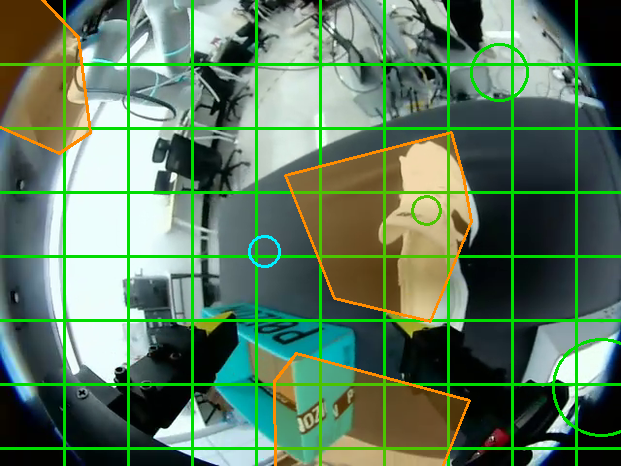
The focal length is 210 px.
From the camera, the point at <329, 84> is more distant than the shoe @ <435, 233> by one hundred twenty-nine centimetres.
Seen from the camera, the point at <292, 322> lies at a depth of forty-one centimetres.
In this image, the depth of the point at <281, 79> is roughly one hundred ninety-six centimetres.
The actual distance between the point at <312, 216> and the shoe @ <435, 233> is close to thirty-two centimetres.
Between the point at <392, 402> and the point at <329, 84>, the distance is two hundred four centimetres.
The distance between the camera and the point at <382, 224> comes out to sixteen centimetres.
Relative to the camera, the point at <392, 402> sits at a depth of twenty-eight centimetres.
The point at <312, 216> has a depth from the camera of forty-four centimetres.
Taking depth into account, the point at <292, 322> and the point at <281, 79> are two hundred sixty-eight centimetres apart.
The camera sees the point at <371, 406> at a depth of thirty-one centimetres.
